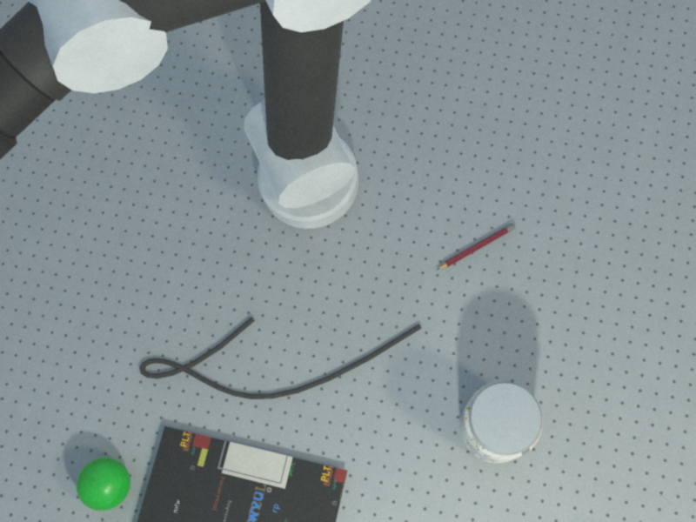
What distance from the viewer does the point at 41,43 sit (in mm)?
639

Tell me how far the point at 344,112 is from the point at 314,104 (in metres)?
0.278

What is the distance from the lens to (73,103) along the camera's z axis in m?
1.082

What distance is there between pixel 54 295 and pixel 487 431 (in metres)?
0.538

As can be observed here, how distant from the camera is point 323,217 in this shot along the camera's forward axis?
3.217 ft

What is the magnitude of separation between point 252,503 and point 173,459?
10.1 centimetres

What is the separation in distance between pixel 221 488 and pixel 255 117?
40.4cm

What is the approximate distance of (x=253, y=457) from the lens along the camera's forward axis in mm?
931

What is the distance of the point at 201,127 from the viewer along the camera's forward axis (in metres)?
1.059

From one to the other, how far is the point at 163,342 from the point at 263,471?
19.3 cm

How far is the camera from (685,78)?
1.028 m

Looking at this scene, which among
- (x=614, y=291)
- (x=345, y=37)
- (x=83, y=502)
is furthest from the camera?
(x=345, y=37)

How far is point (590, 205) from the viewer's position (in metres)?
0.994

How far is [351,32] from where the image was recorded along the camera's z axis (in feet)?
3.543

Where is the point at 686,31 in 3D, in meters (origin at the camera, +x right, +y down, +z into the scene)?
(0.418, -0.283, 1.045)

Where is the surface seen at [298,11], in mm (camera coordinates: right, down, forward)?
(-35, -179, 607)

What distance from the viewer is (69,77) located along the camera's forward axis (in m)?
0.655

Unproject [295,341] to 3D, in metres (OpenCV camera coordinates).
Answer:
(-0.061, 0.093, 0.976)

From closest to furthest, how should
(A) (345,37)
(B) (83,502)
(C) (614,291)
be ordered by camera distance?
1. (B) (83,502)
2. (C) (614,291)
3. (A) (345,37)

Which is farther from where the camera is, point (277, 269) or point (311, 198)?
point (277, 269)

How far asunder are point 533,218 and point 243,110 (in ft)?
1.255

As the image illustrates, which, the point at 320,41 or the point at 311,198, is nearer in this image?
the point at 320,41

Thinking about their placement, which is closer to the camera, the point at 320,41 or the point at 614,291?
the point at 320,41
